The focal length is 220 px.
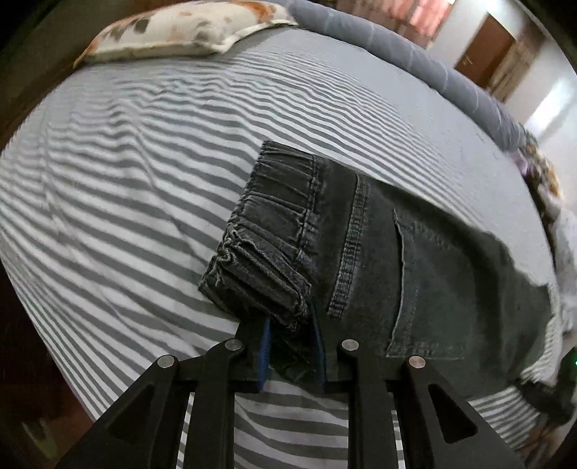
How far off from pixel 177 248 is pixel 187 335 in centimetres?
5.9

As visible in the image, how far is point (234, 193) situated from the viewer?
173 millimetres

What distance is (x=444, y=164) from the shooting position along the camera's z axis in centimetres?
29.6

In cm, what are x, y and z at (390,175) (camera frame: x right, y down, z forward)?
(11.7, -6.8, 23.1)

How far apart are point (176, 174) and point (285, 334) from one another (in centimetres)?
15.3

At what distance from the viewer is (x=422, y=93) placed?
50.1 centimetres

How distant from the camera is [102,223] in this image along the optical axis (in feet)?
0.429

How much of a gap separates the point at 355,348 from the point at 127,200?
0.605 ft

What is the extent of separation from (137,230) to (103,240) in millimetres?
32

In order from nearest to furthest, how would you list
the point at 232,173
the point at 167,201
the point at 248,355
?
the point at 248,355 → the point at 167,201 → the point at 232,173

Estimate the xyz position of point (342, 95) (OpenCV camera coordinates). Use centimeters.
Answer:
(8.5, -22.4, 30.0)

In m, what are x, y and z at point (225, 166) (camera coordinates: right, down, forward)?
(-0.054, -0.059, 0.182)

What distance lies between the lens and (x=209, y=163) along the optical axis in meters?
0.180

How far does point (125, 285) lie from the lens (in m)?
0.119

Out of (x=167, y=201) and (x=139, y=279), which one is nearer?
(x=139, y=279)

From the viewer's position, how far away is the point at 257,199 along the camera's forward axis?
131 millimetres

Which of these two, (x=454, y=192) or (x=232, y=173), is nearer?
(x=232, y=173)

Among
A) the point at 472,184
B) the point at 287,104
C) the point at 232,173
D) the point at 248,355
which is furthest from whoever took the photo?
the point at 472,184

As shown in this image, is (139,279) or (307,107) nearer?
(139,279)

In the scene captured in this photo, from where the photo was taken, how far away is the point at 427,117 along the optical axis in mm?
389

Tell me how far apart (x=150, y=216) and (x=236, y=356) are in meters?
0.127

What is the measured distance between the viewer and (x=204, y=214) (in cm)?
15.9
